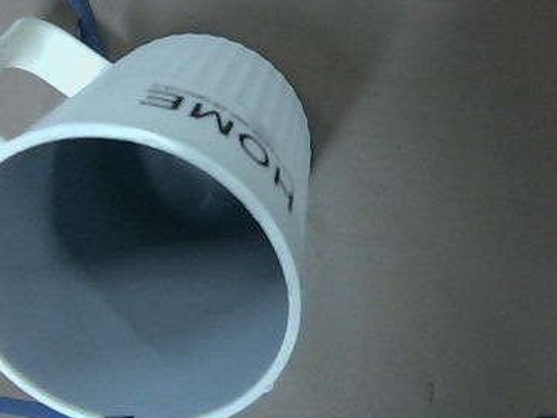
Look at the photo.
Could you estimate how far the surface at 202,262 is from the camera? (in cm)
approximately 25.3 cm

How far off is the surface at 309,350 from whoever took this picture? (in cm)
approximately 30.0 cm

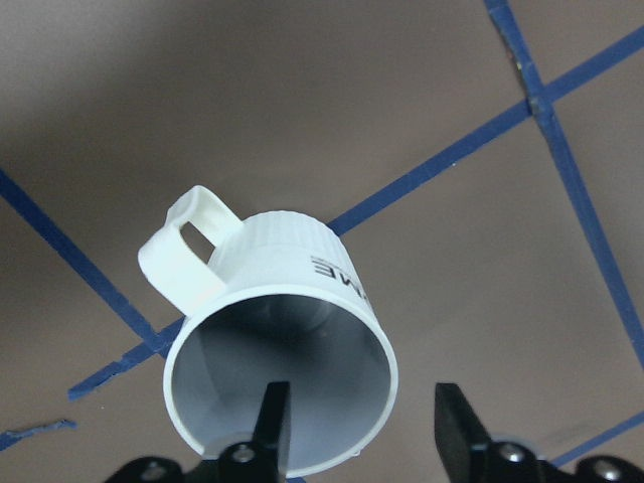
Could you estimate how far the surface at 11,157 is from the camera? (in cm)
approximately 22.5 cm

How far off is the surface at 496,357 from whoever took this picture? (in cm)
approximately 31.7 cm

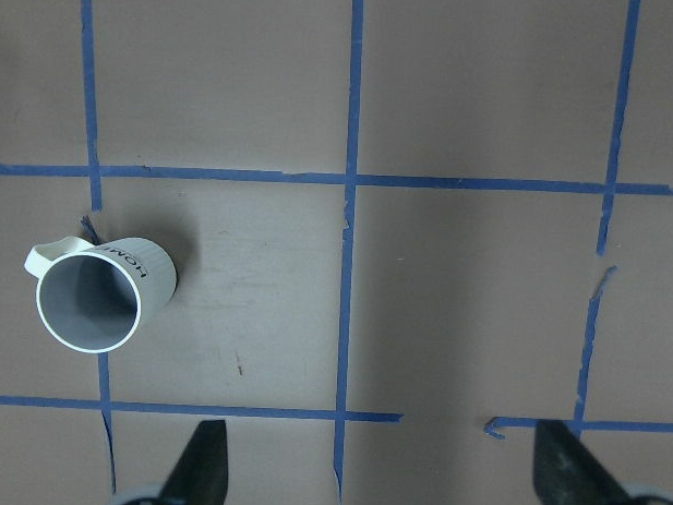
Could you estimate how far the surface at 360,155 is from the camera? (in cm)
approximately 47.4 cm

How far off is the surface at 105,447 from whoever took this picture? (in cm)
approximately 54.1 cm

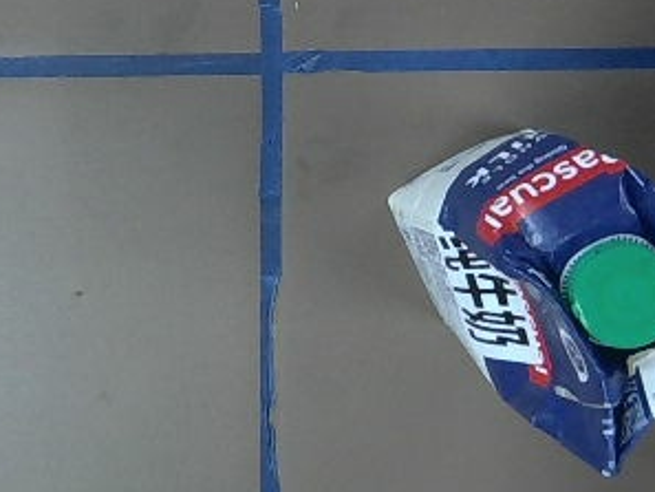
Could you estimate how far the surface at 431,151 is from the camera? (in cm)
approximately 48.4 cm

How far off is the surface at 592,36 from whoever took this picture? (in cm)
approximately 47.9 cm

